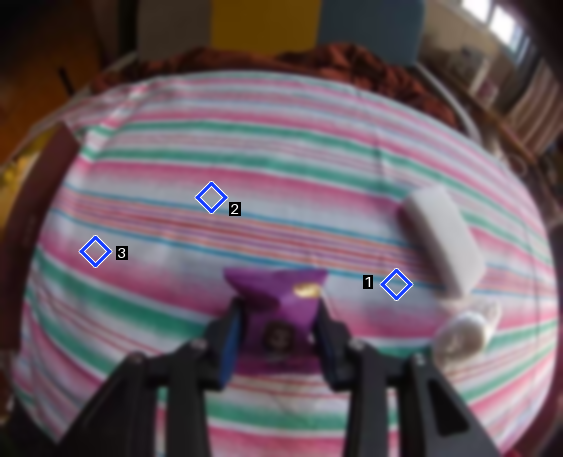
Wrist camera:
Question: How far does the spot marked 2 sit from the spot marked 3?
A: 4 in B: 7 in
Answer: A

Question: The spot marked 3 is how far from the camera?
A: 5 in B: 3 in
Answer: A

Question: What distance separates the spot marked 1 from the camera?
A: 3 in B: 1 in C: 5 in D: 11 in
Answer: C

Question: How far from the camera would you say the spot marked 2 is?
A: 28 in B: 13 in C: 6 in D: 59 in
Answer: C

